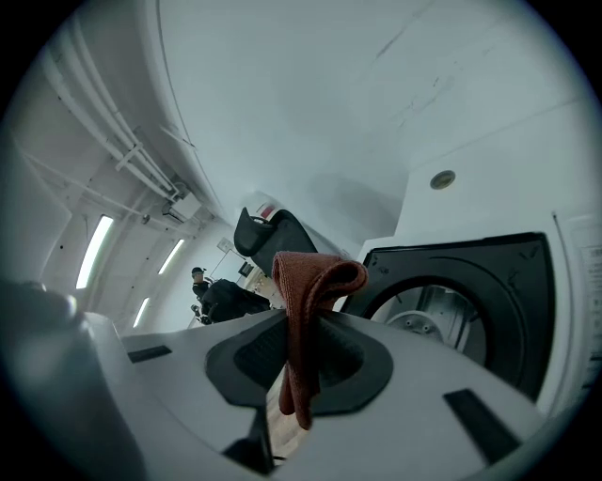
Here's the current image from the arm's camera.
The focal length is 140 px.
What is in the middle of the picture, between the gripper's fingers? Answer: It is a folded reddish-brown cloth.
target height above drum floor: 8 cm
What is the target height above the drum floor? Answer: The target height above the drum floor is 8 cm.
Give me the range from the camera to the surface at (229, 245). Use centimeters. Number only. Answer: 434.7
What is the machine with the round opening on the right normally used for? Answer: It is normally used for washing or drying laundry.
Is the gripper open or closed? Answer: Closed on something
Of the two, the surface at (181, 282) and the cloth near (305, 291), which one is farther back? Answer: surface at (181, 282)
